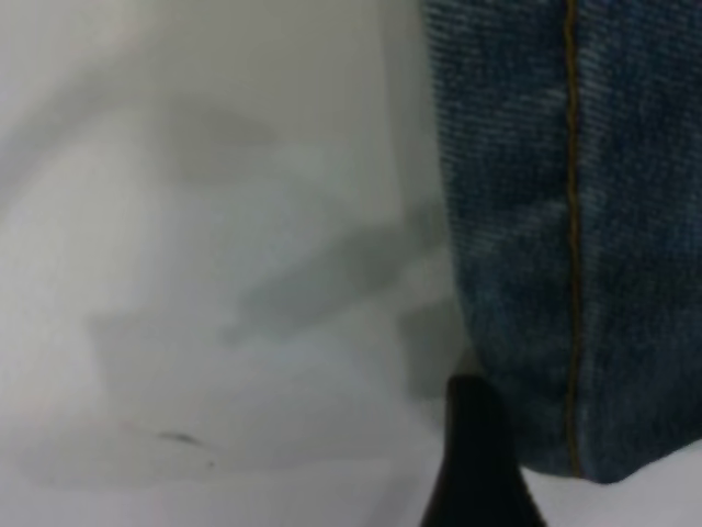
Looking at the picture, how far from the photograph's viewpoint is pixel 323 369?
12.3cm

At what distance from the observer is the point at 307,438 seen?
0.426ft

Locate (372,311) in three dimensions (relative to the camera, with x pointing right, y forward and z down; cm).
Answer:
(0.2, 11.9, 0.7)

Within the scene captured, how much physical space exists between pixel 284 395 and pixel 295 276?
0.081ft

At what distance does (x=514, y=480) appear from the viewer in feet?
0.297

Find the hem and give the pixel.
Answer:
(584, 467)

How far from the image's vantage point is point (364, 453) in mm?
131

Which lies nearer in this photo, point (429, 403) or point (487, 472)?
point (487, 472)

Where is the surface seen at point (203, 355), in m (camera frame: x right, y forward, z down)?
(-0.028, 0.122, 0.015)

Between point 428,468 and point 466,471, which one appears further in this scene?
point 428,468

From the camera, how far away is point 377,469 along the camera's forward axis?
5.22 inches

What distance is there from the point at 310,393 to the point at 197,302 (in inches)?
1.06

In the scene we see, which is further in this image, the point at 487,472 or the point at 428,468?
the point at 428,468

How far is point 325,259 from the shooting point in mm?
114

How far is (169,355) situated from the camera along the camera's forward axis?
12.2 centimetres

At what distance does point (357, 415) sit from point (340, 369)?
1.1 cm

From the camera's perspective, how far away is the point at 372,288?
0.117 m

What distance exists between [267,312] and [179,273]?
0.64 inches
